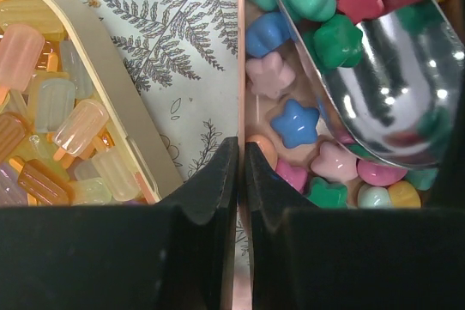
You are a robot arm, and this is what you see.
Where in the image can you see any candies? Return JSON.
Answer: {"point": [337, 40]}
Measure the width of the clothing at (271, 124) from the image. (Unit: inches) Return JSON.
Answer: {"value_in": null}
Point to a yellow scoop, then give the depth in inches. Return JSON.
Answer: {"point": null, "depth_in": null}
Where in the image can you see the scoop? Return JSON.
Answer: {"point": [389, 88]}
